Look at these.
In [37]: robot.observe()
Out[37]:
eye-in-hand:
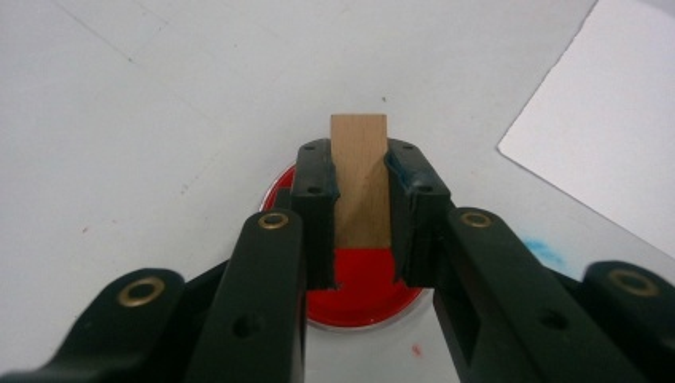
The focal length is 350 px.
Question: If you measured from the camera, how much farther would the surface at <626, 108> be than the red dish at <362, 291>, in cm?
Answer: About 2.2 cm.

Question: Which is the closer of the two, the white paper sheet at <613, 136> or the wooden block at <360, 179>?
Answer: The wooden block.

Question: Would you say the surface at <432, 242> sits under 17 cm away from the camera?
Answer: Yes.

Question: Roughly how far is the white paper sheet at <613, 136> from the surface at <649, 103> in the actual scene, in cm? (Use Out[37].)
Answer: About 2.4 cm.

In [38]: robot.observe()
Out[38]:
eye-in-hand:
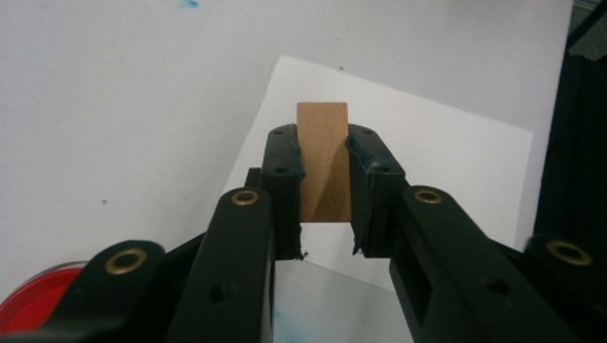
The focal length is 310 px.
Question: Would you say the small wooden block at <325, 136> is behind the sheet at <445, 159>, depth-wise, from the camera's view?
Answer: No.

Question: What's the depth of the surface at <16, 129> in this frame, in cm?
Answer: About 17.6 cm.

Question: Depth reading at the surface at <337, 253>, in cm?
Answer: About 15.3 cm.

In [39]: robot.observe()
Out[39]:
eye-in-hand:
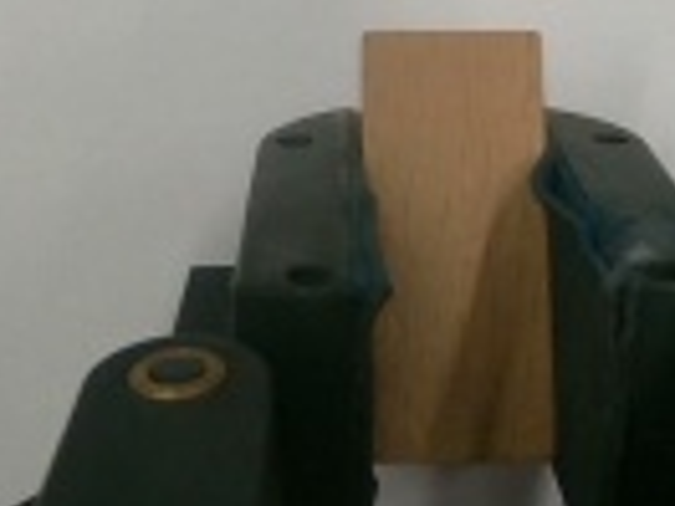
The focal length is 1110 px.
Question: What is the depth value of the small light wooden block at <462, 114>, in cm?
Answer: About 10.0 cm.

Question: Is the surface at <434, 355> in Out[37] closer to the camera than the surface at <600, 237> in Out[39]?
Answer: No.

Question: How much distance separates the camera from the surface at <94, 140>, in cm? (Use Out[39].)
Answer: About 11.6 cm.

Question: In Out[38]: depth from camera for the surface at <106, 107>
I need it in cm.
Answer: About 17.9 cm.

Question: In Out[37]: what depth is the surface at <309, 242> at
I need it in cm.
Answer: About 8.4 cm.

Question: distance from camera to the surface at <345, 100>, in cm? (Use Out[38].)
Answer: About 17.5 cm.

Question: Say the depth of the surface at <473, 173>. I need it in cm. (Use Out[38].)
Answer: About 16.2 cm.

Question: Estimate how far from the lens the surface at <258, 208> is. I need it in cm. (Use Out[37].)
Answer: About 16.6 cm.

